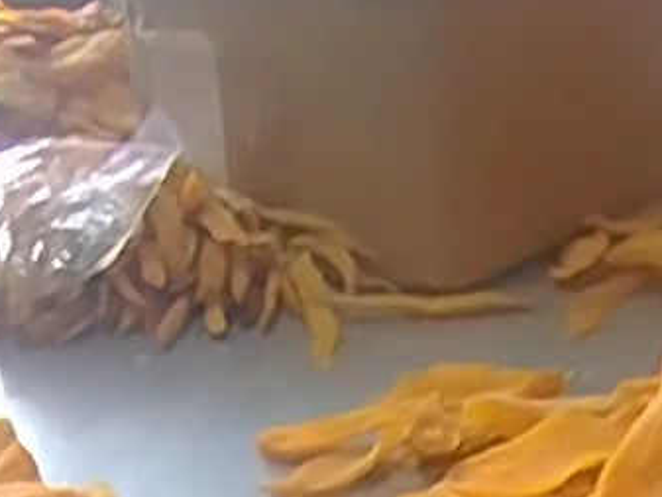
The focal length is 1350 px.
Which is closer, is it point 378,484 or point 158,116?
point 378,484

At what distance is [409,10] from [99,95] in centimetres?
50.6

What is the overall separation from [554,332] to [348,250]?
6.33 inches

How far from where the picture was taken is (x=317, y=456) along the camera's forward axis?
67.6cm

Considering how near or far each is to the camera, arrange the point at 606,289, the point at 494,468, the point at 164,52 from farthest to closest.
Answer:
the point at 164,52 → the point at 606,289 → the point at 494,468

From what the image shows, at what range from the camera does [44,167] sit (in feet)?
3.175

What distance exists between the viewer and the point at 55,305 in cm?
87.6

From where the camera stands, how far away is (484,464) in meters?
0.633

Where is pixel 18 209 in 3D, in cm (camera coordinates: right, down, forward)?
(-21.1, -2.7, 90.2)

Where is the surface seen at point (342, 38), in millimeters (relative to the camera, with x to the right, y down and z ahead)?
(8, -144, 932)

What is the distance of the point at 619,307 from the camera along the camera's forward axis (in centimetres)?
87.6

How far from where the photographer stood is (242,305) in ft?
2.910

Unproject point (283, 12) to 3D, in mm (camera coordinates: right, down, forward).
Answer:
(-33, -165, 953)

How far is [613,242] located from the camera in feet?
3.104

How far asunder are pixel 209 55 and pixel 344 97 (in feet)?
0.404

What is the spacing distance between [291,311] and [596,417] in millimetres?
300

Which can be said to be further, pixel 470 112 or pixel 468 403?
pixel 470 112

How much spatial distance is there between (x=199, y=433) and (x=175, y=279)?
17.7 cm

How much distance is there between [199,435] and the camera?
0.737 metres

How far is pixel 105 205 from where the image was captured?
90.0 cm

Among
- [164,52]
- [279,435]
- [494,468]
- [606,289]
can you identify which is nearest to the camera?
[494,468]

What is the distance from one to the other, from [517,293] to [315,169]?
0.547 ft

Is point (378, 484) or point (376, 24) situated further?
point (376, 24)
